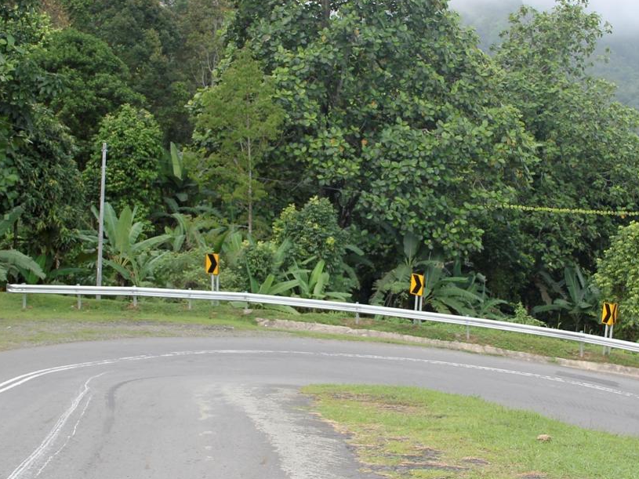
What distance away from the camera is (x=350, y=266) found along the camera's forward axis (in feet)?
122

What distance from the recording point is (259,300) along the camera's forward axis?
31038 millimetres

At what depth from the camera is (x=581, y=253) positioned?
44.7 meters

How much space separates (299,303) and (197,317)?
302 cm

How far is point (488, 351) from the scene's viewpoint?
29.6 metres

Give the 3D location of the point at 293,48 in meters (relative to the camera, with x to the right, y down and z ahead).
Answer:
(-0.89, -6.62, 35.66)

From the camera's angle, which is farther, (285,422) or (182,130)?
(182,130)

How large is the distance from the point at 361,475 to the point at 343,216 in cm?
2808

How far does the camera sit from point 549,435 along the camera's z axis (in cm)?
1221

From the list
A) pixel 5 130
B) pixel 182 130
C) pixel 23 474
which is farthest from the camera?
pixel 182 130

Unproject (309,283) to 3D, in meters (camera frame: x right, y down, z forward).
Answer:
(-0.32, 1.42, 33.42)

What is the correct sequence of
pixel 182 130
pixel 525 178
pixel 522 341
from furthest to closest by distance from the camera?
pixel 182 130, pixel 525 178, pixel 522 341

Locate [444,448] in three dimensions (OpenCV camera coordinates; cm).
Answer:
(133, 223, 1094)

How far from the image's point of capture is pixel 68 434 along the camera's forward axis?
1154cm

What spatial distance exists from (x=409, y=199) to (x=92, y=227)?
458 inches

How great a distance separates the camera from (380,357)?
81.0ft

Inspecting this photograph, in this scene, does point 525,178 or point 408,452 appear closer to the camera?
point 408,452

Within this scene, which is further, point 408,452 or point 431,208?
point 431,208

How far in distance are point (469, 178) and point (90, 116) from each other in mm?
18547

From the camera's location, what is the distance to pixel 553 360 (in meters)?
28.9

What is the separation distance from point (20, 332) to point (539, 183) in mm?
22340

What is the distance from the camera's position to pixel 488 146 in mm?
34852

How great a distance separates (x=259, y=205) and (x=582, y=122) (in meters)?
13.7
